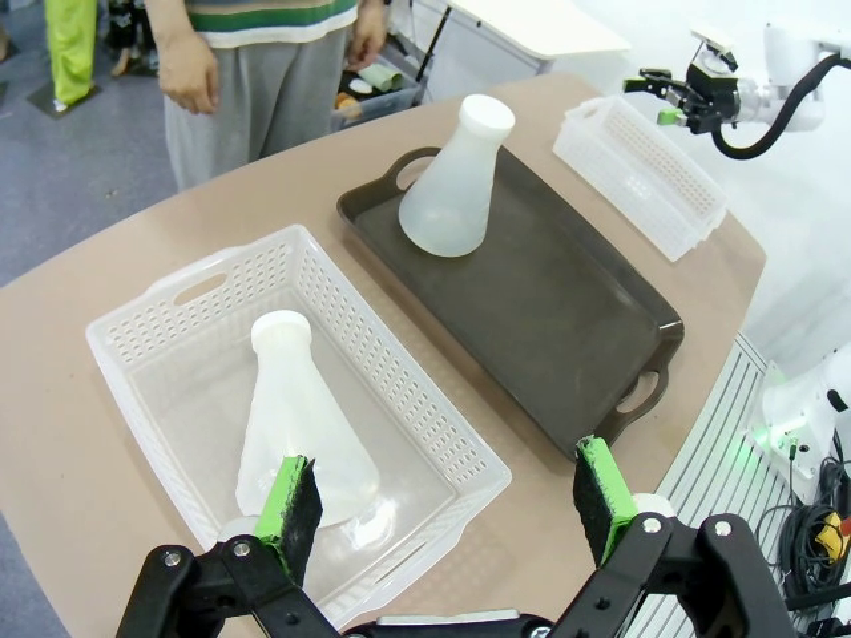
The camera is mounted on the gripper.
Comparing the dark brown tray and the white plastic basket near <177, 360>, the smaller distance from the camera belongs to the white plastic basket.
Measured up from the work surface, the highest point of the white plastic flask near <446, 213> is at 6.9 in.
